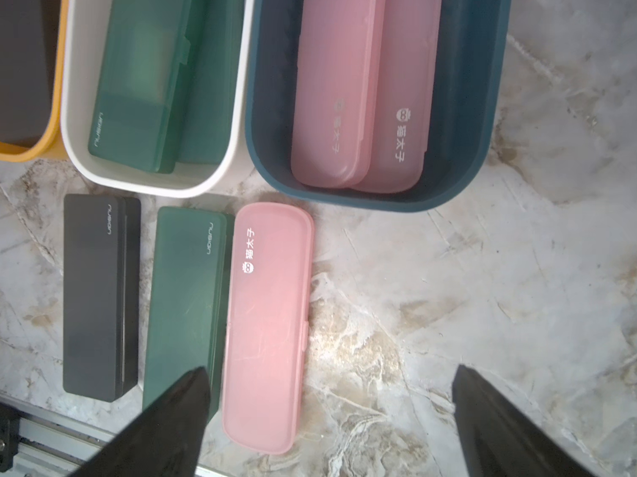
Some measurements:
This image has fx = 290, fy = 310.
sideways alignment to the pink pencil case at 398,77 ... 5 centimetres right
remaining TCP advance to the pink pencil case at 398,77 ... 18 centimetres
